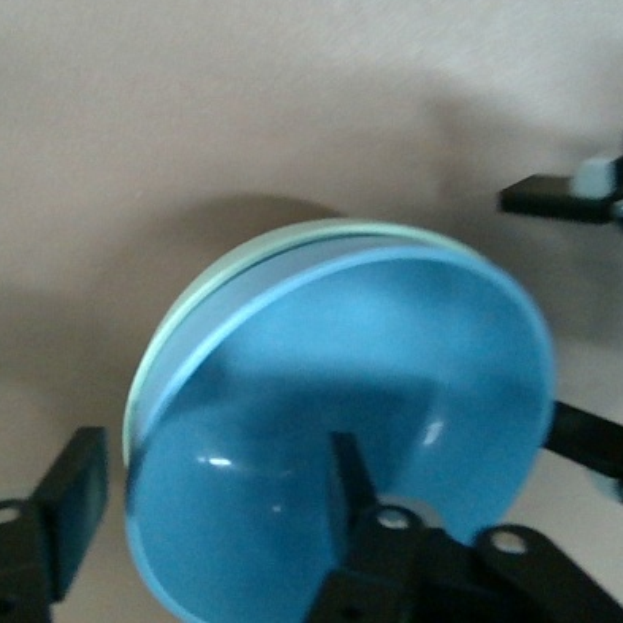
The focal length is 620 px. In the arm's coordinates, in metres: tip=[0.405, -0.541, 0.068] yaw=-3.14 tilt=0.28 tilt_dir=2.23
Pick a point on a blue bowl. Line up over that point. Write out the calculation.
Blue bowl: at (392, 354)
Going straight down, the gripper lands at: (202, 412)
Offset right in the picture ~ 0.063 m
Offset up in the picture ~ 0.015 m
Picture right, in the arm's axes = (cos(yaw), sin(yaw)) = (cos(-3.14), sin(-3.14)) = (-1.000, -0.002)
Picture up, in the arm's axes = (-sin(yaw), cos(yaw)) = (0.002, -1.000)
Move = offset right * picture right + offset up * picture up = 0.063 * (-1.000, -0.002) + 0.015 * (0.002, -1.000) = (-0.063, -0.015) m
Goal = tip + move = (0.405, -0.541) + (-0.063, -0.015) = (0.342, -0.556) m
Distance to move = sqrt((-0.063)**2 + (-0.015)**2) = 0.065 m
Lined up before moving (within 0.02 m)? 0.065 >= 0.02, so no
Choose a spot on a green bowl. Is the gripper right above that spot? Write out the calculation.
Green bowl: at (211, 275)
Going straight down, the gripper lands at: (202, 412)
Offset right in the picture ~ 0.003 m
Offset up in the picture ~ 0.052 m
Picture right, in the arm's axes = (cos(yaw), sin(yaw)) = (cos(-3.14), sin(-3.14)) = (-1.000, -0.002)
Picture up, in the arm's axes = (-sin(yaw), cos(yaw)) = (0.002, -1.000)
Move = offset right * picture right + offset up * picture up = 0.003 * (-1.000, -0.002) + 0.052 * (0.002, -1.000) = (-0.003, -0.052) m
Goal = tip + move = (0.405, -0.541) + (-0.003, -0.052) = (0.402, -0.593) m
Distance to move = sqrt((-0.003)**2 + (-0.052)**2) = 0.052 m
Lined up (within 0.02 m)? 0.052 >= 0.02, so no
